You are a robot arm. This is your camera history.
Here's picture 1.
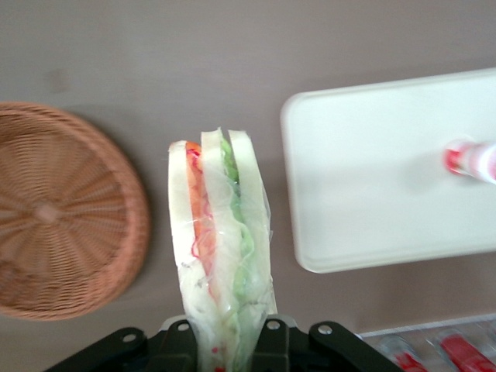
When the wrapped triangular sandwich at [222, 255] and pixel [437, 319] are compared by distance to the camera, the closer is the wrapped triangular sandwich at [222, 255].
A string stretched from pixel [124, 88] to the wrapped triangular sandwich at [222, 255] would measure 14.3 in.
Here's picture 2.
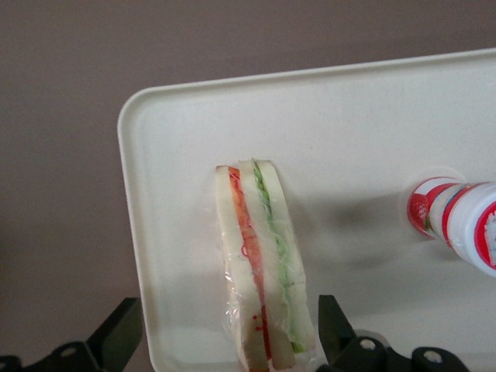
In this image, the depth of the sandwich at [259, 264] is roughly 7.3 in.
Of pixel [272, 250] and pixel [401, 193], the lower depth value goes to pixel [272, 250].
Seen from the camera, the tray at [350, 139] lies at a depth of 9.4 in.
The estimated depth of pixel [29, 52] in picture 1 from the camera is 15.5 in.
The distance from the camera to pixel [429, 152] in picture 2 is 9.3 in.
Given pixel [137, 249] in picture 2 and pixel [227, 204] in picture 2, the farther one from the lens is pixel [137, 249] in picture 2.
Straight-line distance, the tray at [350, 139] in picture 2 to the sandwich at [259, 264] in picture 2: 5.0 in.
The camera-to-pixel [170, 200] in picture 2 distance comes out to 10.2 in.
